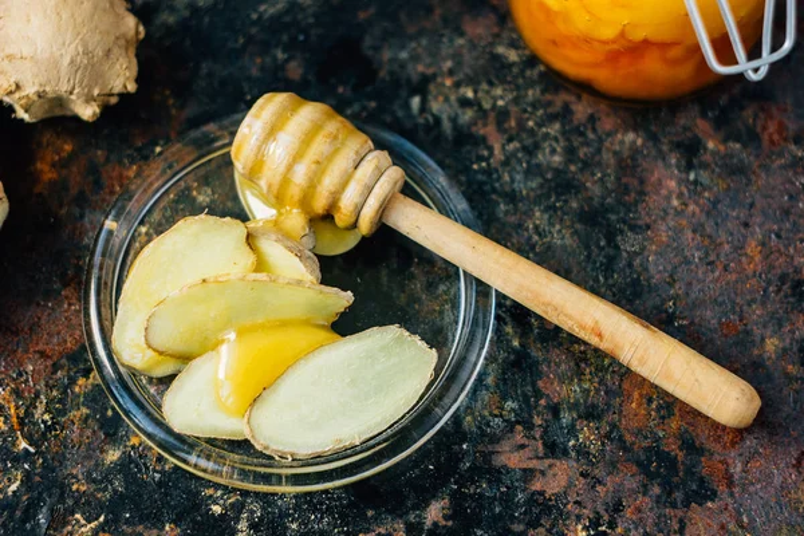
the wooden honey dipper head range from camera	35.6 cm
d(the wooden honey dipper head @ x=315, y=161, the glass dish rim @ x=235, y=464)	8.3 cm
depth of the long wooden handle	35.1 cm
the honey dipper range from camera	36.0 cm
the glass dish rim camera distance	35.3 cm
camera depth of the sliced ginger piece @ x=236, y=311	34.5 cm
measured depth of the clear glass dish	37.6 cm
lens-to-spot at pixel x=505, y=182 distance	39.5 cm
